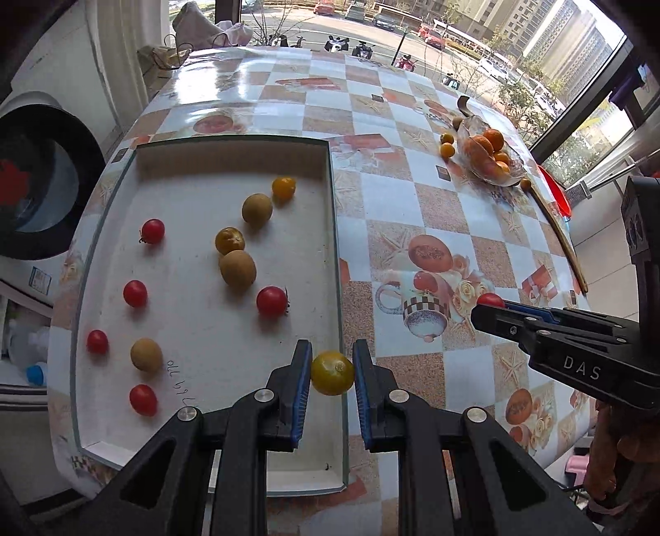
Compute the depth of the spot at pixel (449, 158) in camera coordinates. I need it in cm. It's roughly 31.1 cm from the lens.
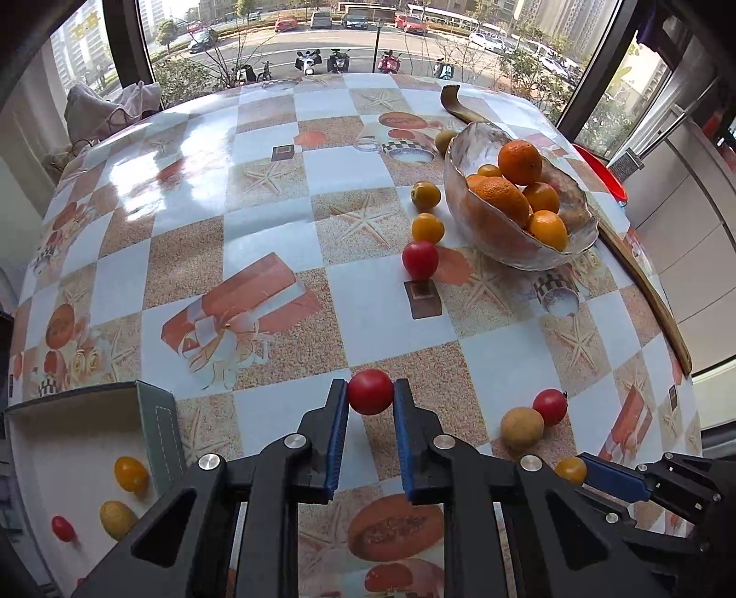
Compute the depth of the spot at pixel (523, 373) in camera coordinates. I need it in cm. It's roughly 15.8 cm from the lens.
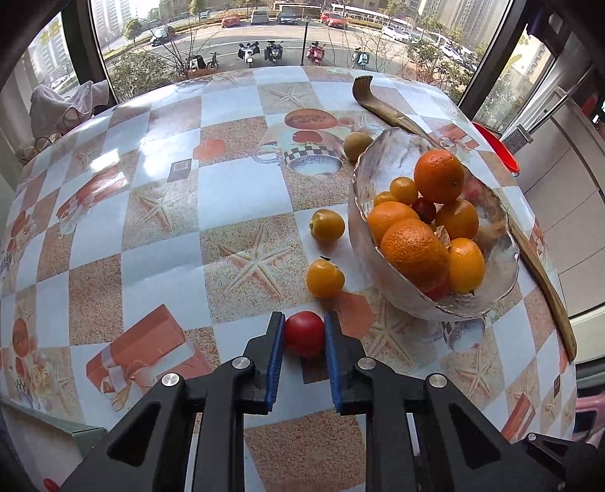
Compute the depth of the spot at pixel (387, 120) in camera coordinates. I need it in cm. It's roughly 21.4 cm from the lens.
